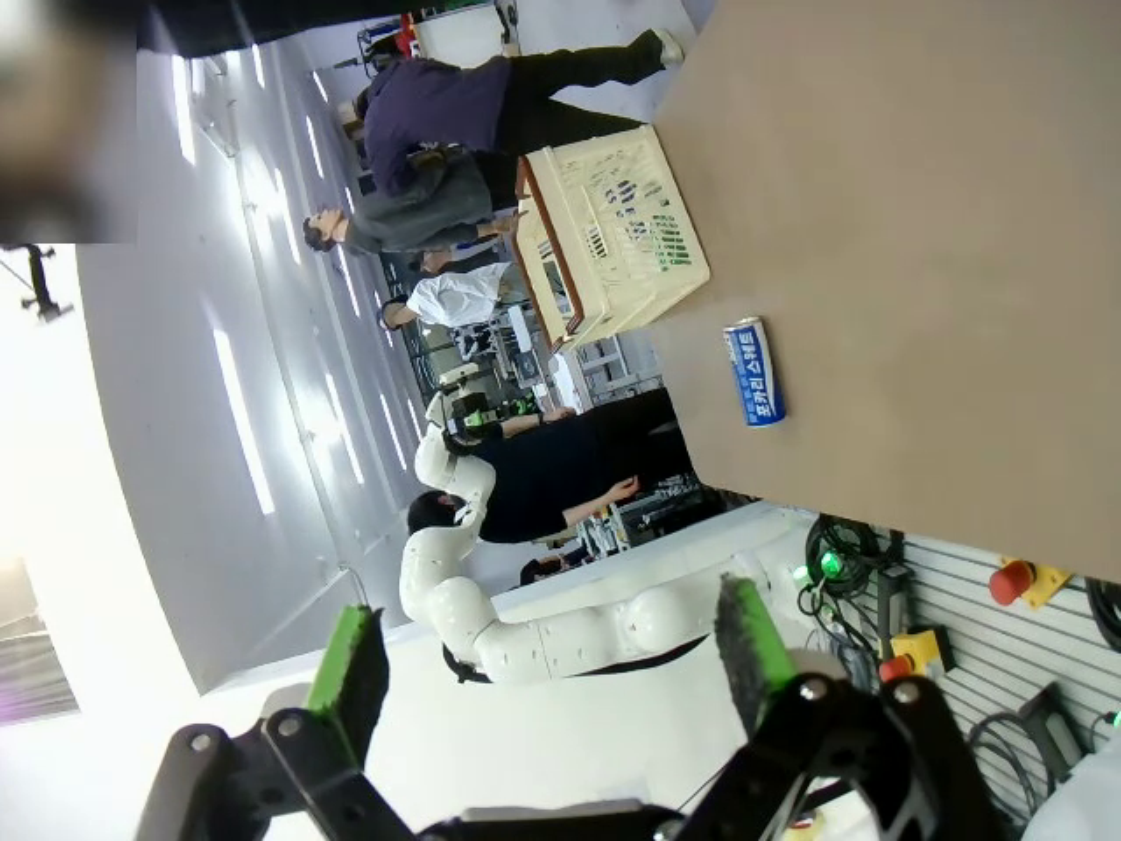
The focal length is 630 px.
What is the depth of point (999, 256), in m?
0.36
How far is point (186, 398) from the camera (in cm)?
254.0
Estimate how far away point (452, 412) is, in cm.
125.9
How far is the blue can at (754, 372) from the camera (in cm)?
80.1
